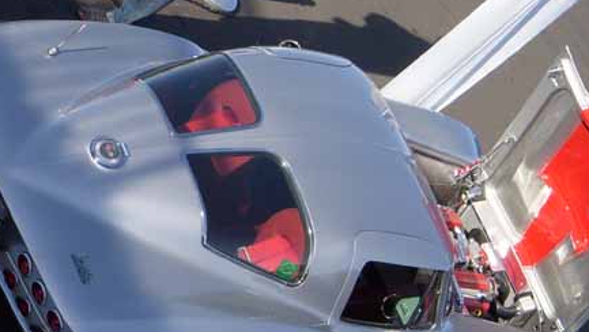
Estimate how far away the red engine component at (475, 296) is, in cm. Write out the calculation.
Opposite edges: (475, 271), (475, 316)
Real size ≈ 22.8 cm
Size in the image = 316 − 271 = 45 px
Focal length ≈ 2380 px
Depth = focal length × real size ÷ size in the image = 2380 × 22.8 ÷ 45 = 1205.9 cm
